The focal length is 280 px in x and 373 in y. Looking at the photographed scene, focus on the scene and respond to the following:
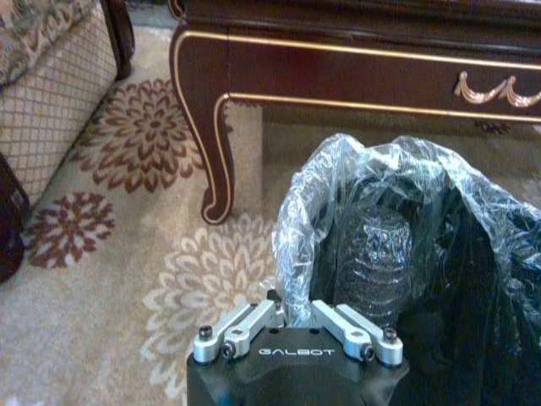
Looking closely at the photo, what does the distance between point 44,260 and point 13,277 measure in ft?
0.20

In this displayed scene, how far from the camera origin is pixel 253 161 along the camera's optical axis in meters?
0.98

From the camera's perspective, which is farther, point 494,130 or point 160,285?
point 494,130

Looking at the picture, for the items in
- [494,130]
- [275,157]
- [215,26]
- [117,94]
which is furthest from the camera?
[494,130]

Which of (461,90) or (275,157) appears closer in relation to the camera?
(461,90)

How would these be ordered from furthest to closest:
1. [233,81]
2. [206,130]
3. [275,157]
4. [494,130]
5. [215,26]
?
[494,130] > [275,157] > [206,130] > [233,81] > [215,26]

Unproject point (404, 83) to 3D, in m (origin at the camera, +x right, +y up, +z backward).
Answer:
(0.282, 0.195, -0.595)

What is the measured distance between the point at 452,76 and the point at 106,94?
1171 millimetres

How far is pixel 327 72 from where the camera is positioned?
0.58 m

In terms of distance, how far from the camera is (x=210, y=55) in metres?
0.55

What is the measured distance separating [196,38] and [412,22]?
1.376 ft

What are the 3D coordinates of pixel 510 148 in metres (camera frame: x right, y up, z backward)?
(1.007, 0.174, -1.167)

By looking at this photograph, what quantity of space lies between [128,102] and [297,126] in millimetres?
687

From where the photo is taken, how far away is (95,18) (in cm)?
96.2

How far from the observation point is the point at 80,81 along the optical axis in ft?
2.96

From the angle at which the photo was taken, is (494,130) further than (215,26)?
Yes

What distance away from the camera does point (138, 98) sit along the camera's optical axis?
1131 millimetres

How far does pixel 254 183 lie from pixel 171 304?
393 mm

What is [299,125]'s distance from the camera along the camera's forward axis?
1127mm

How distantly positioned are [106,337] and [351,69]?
68.8cm

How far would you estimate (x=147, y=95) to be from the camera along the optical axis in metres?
1.15

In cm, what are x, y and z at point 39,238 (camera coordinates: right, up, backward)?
(-62.9, -7.3, -72.8)

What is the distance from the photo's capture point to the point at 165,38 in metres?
1.47
